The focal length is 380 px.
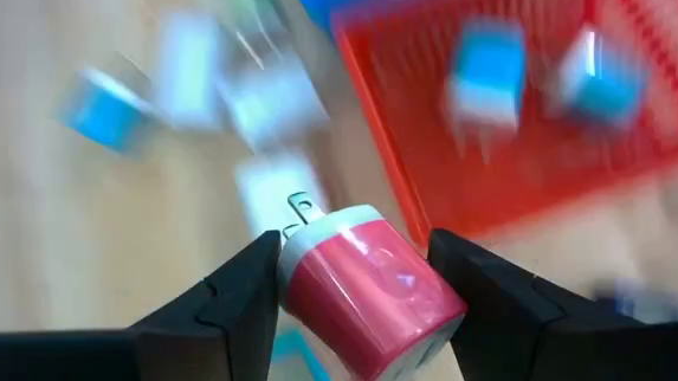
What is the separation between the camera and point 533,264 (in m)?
0.20

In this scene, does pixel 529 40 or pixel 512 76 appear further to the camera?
pixel 529 40

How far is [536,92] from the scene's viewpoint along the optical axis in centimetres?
21.1

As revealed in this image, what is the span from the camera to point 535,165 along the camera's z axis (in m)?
0.20

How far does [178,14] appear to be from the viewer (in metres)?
0.25

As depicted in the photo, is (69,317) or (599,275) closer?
(599,275)

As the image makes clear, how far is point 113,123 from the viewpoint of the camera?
0.696ft

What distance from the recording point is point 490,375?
0.08 meters

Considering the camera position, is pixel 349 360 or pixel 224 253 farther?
pixel 224 253

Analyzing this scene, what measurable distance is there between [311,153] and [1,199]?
0.20 meters

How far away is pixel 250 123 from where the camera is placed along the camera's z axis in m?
0.21

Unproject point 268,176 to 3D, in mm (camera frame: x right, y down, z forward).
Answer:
(-36, -7, 193)

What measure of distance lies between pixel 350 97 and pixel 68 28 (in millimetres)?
205

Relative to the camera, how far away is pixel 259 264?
0.08 meters

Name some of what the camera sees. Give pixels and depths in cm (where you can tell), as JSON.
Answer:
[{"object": "red tray", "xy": [614, 165]}, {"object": "pink block", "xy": [367, 292], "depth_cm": 8.0}]

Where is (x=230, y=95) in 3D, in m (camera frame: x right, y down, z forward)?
(-0.060, -0.053, 0.210)

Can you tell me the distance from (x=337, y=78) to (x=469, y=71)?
7.8cm

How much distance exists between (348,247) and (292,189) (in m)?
0.11
